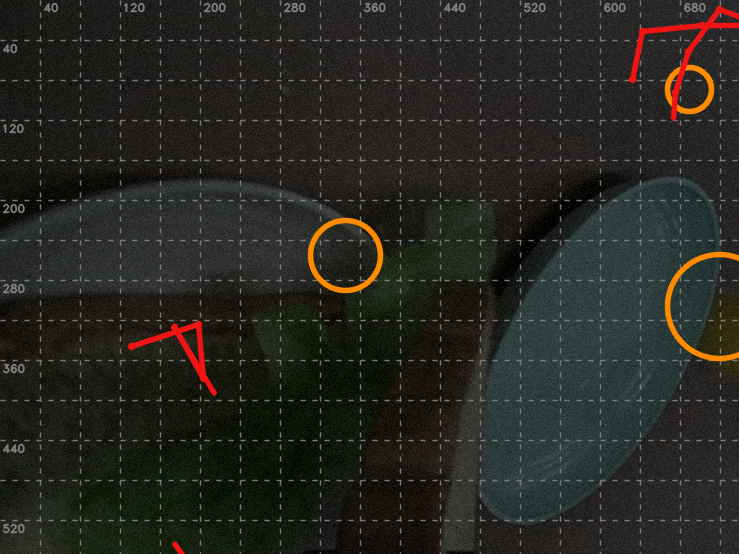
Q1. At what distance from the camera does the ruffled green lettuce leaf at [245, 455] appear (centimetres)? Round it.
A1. From where the picture was taken, the ruffled green lettuce leaf at [245, 455] is about 24cm away.

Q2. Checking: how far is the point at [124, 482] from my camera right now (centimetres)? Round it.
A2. The point at [124, 482] sits 23cm from the camera.

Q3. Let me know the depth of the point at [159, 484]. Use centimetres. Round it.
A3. The depth of the point at [159, 484] is 23cm.

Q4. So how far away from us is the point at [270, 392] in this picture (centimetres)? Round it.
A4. The point at [270, 392] lies at roughly 24cm from the camera.

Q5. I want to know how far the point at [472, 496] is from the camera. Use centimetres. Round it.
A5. The camera sees the point at [472, 496] at a depth of 27cm.

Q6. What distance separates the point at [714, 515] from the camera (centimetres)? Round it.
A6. The point at [714, 515] has a depth from the camera of 75cm.

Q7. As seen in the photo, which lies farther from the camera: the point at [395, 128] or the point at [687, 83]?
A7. Between the point at [395, 128] and the point at [687, 83], the one lying at greater depth is the point at [687, 83].

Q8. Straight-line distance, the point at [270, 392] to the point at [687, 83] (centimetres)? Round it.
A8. Straight-line distance, the point at [270, 392] to the point at [687, 83]: 28cm.

